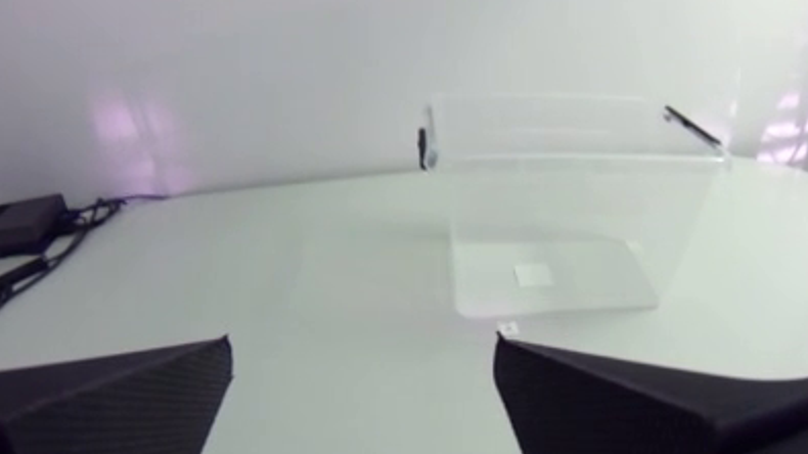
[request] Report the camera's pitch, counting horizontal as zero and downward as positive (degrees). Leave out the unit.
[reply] 31
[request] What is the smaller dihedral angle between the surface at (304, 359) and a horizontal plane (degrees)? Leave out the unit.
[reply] 0
